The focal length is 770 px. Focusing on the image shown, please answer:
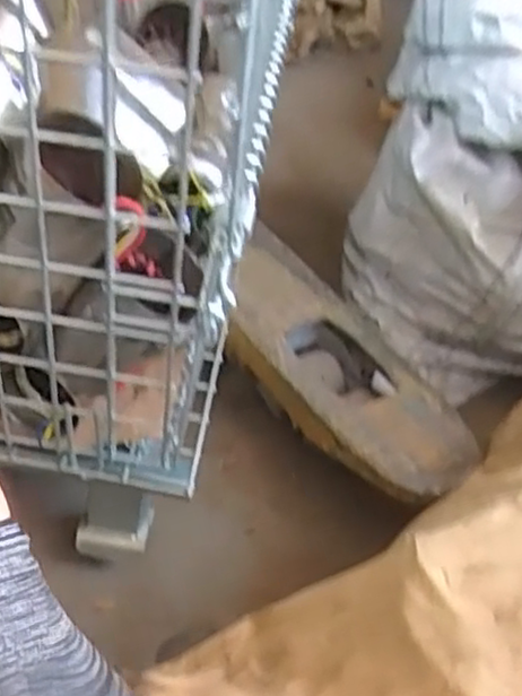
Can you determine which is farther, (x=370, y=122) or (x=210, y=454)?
(x=370, y=122)

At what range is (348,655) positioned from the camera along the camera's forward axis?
1.560 feet

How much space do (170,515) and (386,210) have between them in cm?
48.7

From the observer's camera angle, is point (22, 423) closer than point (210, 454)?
Yes

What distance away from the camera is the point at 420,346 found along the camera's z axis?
3.420 feet

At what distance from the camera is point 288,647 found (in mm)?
517

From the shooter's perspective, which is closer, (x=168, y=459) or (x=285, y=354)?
(x=168, y=459)

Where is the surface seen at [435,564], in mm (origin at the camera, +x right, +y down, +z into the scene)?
(119, 149, 522)

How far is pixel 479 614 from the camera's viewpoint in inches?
18.91

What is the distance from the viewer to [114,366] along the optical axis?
0.645 meters

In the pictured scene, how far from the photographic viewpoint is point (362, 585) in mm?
535

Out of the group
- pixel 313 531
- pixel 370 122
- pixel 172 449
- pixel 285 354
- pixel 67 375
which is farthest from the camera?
pixel 370 122

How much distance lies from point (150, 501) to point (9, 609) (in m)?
0.584

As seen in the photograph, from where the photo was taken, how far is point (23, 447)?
0.721 meters

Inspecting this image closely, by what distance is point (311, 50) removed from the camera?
191.8 centimetres

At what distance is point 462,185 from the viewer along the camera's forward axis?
37.99 inches

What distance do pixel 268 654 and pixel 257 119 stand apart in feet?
1.408

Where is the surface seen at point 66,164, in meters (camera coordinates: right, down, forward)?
(-0.153, -0.137, 0.624)

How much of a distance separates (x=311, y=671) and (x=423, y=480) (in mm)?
373

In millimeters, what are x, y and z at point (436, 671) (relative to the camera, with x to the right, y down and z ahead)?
(102, 187, 430)

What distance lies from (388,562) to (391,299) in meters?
0.558

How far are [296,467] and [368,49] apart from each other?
1.285 metres

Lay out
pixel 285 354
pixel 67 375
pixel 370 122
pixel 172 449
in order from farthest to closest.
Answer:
pixel 370 122
pixel 285 354
pixel 172 449
pixel 67 375
